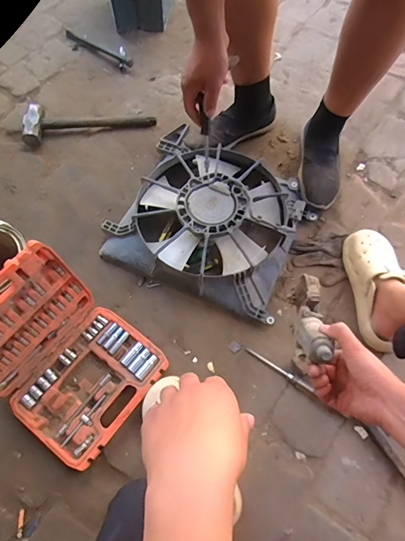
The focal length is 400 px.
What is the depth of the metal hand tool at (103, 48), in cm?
117.9
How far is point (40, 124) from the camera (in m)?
1.008
